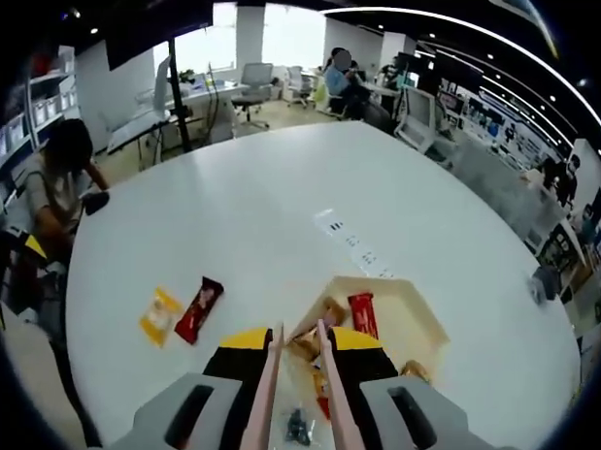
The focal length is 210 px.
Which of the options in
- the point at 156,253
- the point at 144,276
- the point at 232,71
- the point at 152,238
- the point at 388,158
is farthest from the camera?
the point at 232,71

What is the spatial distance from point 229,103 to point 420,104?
1.781m

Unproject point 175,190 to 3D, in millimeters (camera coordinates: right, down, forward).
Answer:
(-300, -85, 423)

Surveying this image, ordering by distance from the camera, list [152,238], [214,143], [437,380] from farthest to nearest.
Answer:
[214,143]
[152,238]
[437,380]

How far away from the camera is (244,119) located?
260.7 cm

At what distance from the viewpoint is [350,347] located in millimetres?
80

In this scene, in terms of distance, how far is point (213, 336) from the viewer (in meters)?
0.220

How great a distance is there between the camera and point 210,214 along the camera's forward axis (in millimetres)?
372

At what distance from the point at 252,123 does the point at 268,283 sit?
8.982 ft

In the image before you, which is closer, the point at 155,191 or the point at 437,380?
the point at 437,380

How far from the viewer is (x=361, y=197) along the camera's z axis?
439mm

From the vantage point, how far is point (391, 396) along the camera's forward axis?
0.153 feet

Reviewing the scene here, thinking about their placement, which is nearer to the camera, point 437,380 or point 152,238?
point 437,380

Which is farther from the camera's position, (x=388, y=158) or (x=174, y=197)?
(x=388, y=158)

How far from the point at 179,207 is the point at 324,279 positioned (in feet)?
1.087

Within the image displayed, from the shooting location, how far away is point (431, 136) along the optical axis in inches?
49.78

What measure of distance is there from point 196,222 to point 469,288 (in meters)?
0.545

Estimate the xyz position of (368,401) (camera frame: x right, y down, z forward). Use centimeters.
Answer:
(2.1, 5.5, 4.4)

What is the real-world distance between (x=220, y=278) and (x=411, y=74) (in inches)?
156.83

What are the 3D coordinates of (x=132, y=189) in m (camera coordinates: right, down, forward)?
(-0.468, -0.104, 0.425)

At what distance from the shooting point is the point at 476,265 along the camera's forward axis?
32.2cm

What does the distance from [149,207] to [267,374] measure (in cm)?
47.6

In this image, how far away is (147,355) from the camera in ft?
0.586
